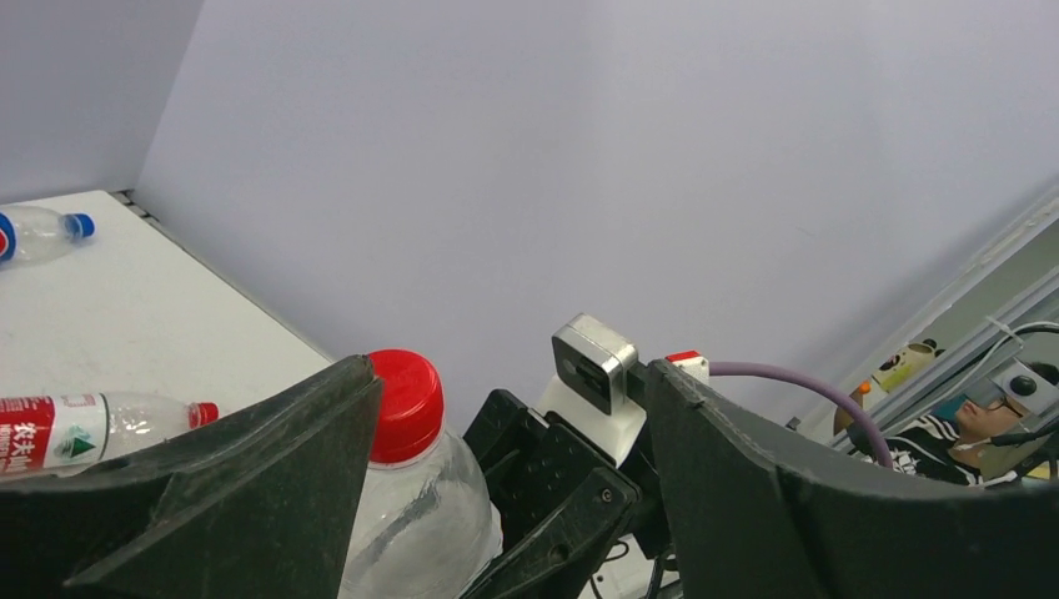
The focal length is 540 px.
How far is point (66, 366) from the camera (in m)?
0.551
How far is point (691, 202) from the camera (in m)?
0.708
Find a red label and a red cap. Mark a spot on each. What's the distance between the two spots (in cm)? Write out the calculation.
Red label: at (28, 412), depth ≈ 43.9 cm
Red cap: at (413, 402), depth ≈ 15.4 cm
Gap in the image plane ≈ 38.3 cm
Depth gap = 43.9 - 15.4 = 28.5 cm
Distance = sqrt(gap in the image plane^2 + depth gap^2) = sqrt(38.3^2 + 28.5^2) = 47.7 cm
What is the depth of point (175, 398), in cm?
59.9
